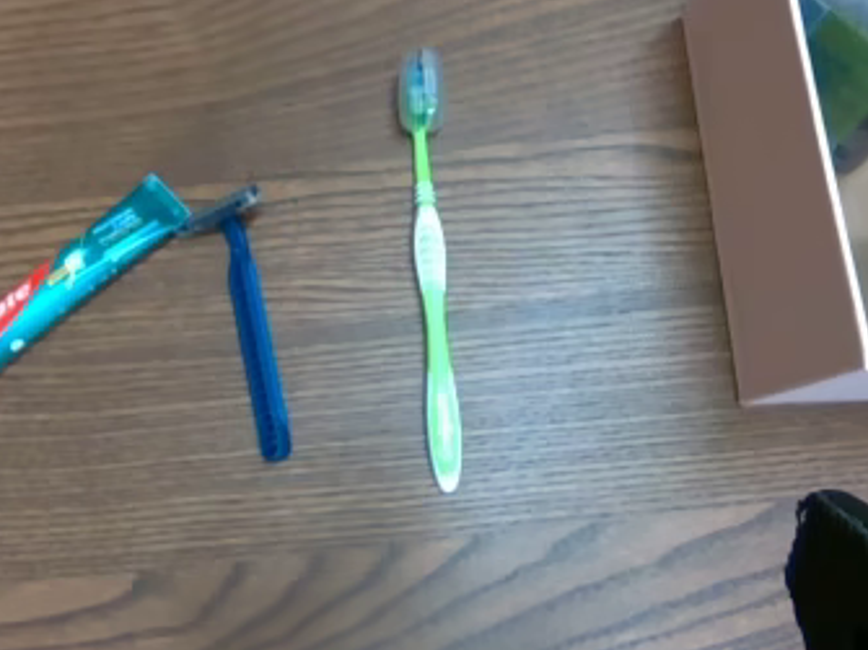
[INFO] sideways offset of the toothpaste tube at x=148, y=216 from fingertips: 10 centimetres left.
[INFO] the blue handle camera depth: 36 centimetres.
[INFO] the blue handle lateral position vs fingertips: 6 centimetres left.
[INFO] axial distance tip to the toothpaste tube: 26 centimetres.
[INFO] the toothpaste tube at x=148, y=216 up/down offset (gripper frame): 9 centimetres down.
